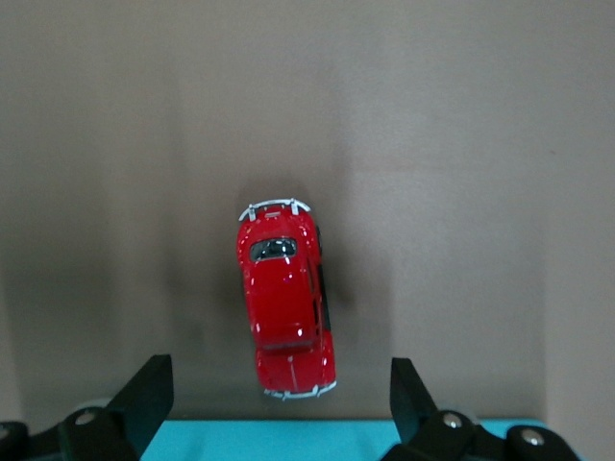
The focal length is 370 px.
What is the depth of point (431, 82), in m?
0.205
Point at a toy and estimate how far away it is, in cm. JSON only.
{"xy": [279, 237], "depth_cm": 19.0}
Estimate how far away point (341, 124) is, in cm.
21.1
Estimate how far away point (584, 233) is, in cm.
21.2
